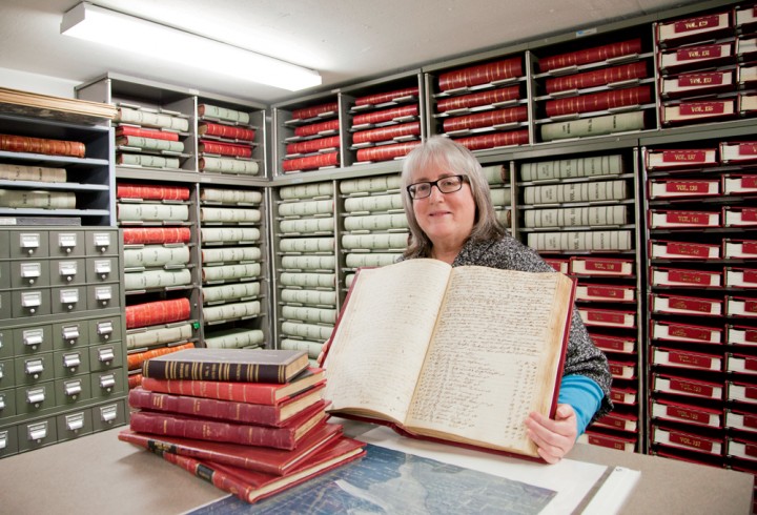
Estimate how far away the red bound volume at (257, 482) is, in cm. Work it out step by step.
Opposite edges: (158, 454), (364, 443)
Actual size ≈ 35.6 cm
Size in the image = √((364 - 158)² + (454 - 443)²) = 206 px
Focal length ≈ 520 px
Depth = focal length · actual size / size in the image = 520 · 35.6 / 206 = 89.9 cm
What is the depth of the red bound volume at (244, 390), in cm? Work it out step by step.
Opposite edges: (142, 388), (324, 379)
Actual size ≈ 33.3 cm
Size in the image = √((324 - 142)² + (388 - 379)²) = 182 px
Depth = focal length · actual size / size in the image = 520 · 33.3 / 182 = 95.1 cm
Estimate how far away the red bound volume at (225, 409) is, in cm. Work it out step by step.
Opposite edges: (129, 402), (321, 400)
Actual size ≈ 35.3 cm
Size in the image = √((321 - 129)² + (402 - 400)²) = 192 px
Depth = focal length · actual size / size in the image = 520 · 35.3 / 192 = 95.6 cm
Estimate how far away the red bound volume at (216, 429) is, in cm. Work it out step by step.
Opposite edges: (130, 429), (322, 421)
Actual size ≈ 35.6 cm
Size in the image = √((322 - 130)² + (429 - 421)²) = 192 px
Depth = focal length · actual size / size in the image = 520 · 35.6 / 192 = 96.4 cm
